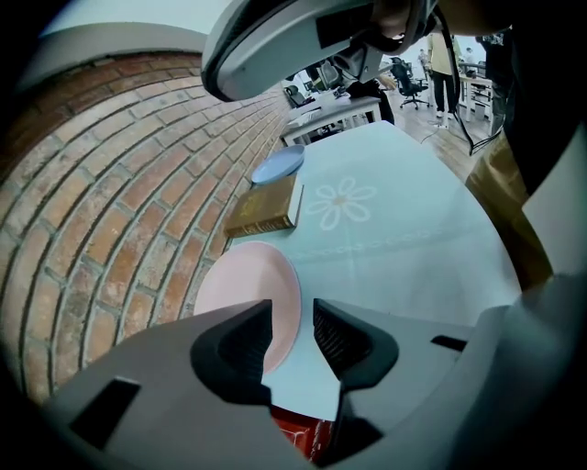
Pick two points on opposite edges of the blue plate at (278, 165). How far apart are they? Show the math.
Real span ~ 26.0 cm
Edge pixels: (251, 179), (304, 152)
Span in pixels = sqrt((304 - 251)**2 + (179 - 152)**2) = 59 px
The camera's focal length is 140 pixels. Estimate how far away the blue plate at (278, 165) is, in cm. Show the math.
Depth = focal length * real span / span in pixels = 140 * 26.0 / 59 = 61.7 cm
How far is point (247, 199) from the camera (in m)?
0.449
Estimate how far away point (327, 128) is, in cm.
224.3
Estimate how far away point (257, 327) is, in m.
0.072
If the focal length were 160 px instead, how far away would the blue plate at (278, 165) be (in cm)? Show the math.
Depth = focal length * real span / span in pixels = 160 * 26.0 / 59 = 70.5 cm
